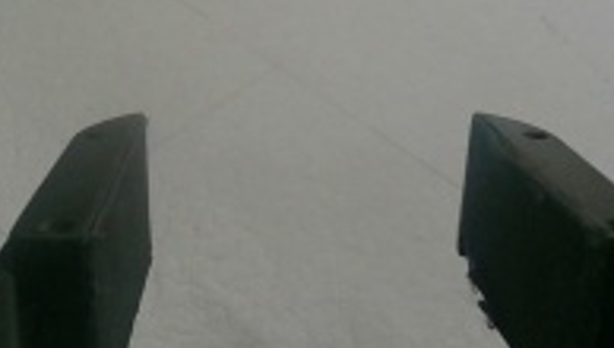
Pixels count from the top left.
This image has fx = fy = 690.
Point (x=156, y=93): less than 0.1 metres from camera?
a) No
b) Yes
a
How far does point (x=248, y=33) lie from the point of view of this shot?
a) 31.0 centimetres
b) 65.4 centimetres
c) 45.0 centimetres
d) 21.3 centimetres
d
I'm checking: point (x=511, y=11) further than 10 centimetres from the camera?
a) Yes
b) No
a
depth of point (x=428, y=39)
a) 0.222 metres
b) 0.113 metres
a
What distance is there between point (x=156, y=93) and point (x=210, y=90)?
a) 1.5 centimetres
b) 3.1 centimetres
a
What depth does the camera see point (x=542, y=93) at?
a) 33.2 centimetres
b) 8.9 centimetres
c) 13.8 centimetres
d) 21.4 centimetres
d
